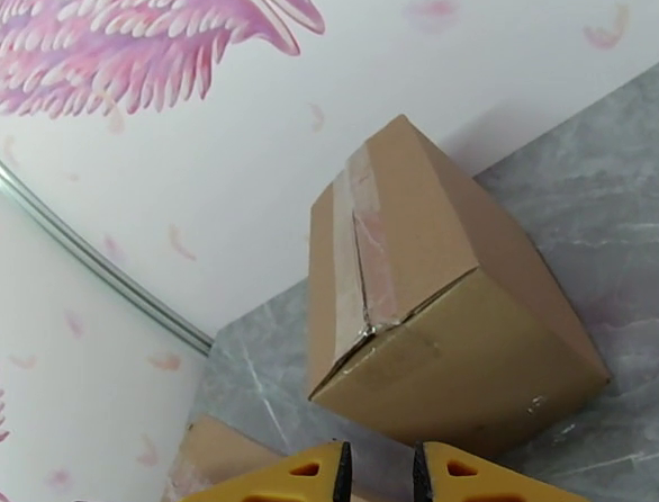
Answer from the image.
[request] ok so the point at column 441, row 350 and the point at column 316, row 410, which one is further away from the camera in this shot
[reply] point at column 316, row 410
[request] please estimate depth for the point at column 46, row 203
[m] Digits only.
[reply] 0.788
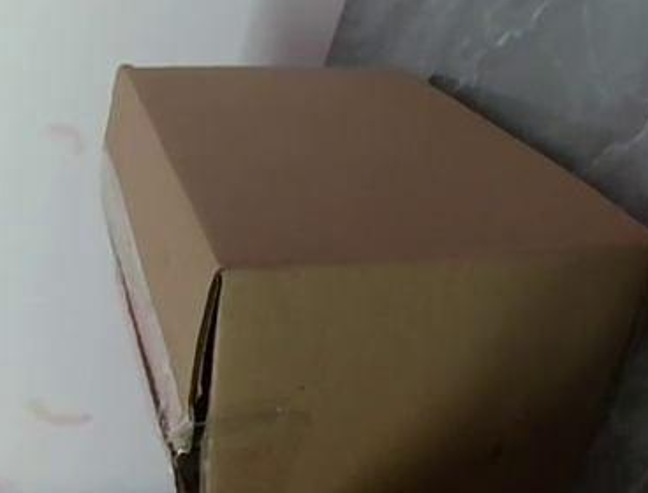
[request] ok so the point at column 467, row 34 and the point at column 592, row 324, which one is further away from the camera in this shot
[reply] point at column 467, row 34
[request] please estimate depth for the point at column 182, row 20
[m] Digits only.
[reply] 0.515
